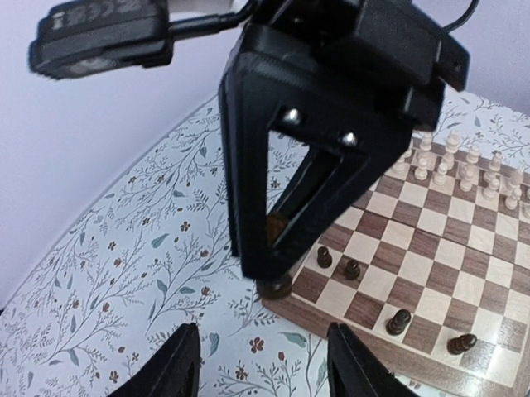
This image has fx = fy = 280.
1. Fingertips: closer than 20in to the board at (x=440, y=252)?
Yes
2. How far must the fingertips go to be at the dark pawn at (x=398, y=322)? Reply in plain English.
That's about 5.8in.
3. Estimate how far from the lens the dark brown chessman at (x=325, y=260) is. Reply in plain English.
It's about 10.5in away.
4. For this frame, decide whether the end effector is aligned with the dark brown chessman at (x=325, y=260) to within 2in.
No
